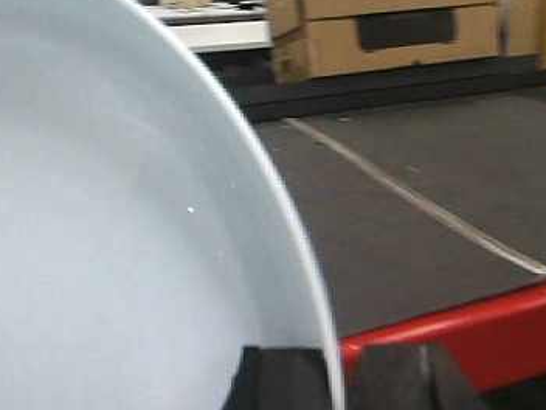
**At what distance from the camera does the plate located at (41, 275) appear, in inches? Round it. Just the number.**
6

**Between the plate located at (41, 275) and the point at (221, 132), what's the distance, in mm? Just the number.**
53

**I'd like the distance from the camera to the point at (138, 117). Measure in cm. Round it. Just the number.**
15

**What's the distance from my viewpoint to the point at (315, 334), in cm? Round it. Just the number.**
12

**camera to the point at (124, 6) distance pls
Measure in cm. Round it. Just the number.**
13

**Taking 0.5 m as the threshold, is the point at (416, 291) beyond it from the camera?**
Yes.

